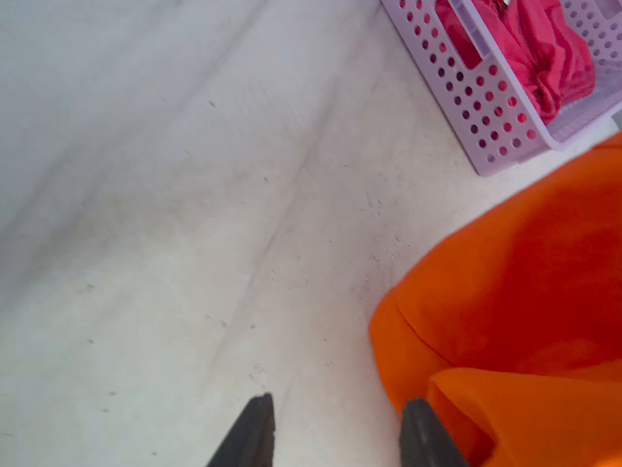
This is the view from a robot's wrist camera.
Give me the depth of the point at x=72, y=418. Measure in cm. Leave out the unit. 20.2
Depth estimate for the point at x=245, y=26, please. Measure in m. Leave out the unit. 0.296
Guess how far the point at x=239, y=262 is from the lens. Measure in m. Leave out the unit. 0.249
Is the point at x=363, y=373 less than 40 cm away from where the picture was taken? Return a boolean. true
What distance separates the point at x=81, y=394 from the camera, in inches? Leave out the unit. 8.1
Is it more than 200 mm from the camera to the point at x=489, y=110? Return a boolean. true
